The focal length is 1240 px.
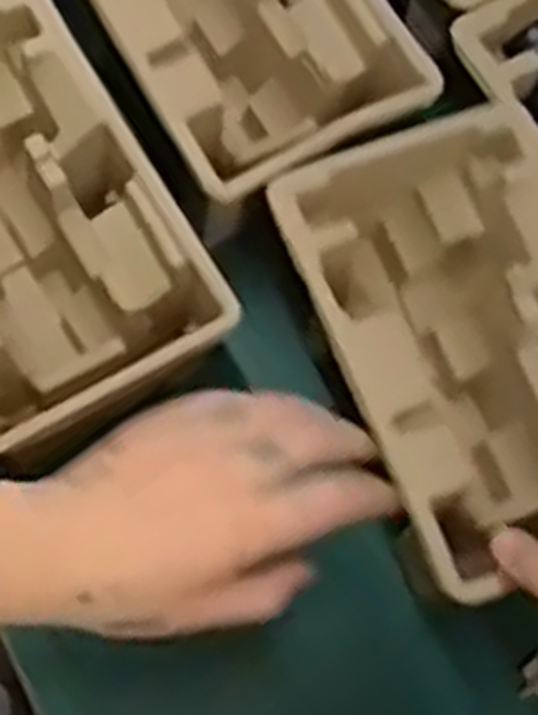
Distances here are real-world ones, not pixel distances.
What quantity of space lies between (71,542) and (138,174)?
227 millimetres

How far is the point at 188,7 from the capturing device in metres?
0.754

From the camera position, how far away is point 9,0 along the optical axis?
2.101 feet

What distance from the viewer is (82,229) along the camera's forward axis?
640 millimetres

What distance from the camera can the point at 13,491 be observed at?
483 millimetres

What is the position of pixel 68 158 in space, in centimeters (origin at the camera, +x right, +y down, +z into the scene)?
(-10.6, -10.5, 64.3)

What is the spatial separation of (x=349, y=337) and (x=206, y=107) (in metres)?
0.149

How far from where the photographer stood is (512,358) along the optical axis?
0.671m

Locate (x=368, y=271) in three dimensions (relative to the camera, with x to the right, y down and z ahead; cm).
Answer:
(5.9, -5.1, 74.4)

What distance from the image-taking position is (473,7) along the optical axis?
0.675 metres

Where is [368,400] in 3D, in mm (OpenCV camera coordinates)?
(47, 20, 602)

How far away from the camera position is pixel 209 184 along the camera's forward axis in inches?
25.03

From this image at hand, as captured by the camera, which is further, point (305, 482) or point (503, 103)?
point (503, 103)

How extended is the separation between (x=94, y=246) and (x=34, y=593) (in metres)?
0.219

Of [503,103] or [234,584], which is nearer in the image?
[234,584]

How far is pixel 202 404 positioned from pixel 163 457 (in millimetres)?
33

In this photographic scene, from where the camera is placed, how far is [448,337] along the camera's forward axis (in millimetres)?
697

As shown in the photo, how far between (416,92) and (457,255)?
9.5 centimetres

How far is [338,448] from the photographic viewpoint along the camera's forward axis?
0.523 meters

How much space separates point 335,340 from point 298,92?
193 millimetres
